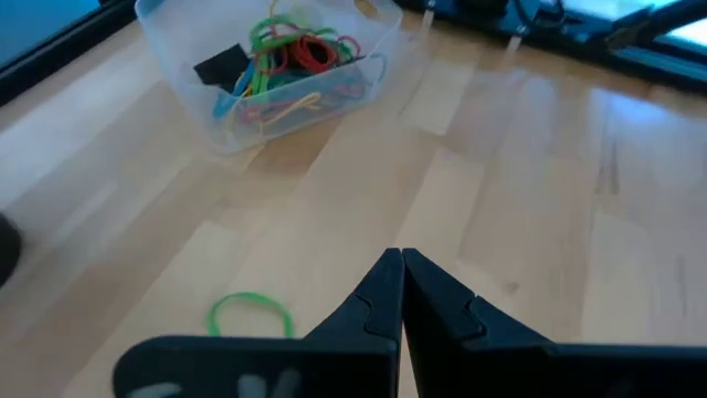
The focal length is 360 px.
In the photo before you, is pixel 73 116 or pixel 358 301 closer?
pixel 358 301

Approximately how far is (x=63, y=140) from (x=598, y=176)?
476mm

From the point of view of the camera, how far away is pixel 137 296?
0.791 feet

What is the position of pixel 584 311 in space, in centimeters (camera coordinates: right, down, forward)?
(16.1, 7.7, 25.1)

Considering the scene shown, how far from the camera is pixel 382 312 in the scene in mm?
66

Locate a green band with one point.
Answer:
[249,313]

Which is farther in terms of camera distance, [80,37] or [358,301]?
[80,37]

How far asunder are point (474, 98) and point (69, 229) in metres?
0.375

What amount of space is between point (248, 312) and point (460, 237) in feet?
0.542

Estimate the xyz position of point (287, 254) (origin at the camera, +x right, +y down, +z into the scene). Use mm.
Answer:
(-51, 38, 263)

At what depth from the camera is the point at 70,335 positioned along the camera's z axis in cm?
22.5

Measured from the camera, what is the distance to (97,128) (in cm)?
32.1

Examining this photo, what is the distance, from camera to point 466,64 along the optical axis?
398 mm

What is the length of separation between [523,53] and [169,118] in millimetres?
390

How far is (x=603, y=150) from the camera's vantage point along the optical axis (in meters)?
0.336

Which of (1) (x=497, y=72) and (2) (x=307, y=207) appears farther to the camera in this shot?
(1) (x=497, y=72)

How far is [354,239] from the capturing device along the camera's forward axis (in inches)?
10.75

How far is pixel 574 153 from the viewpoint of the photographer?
0.334 metres
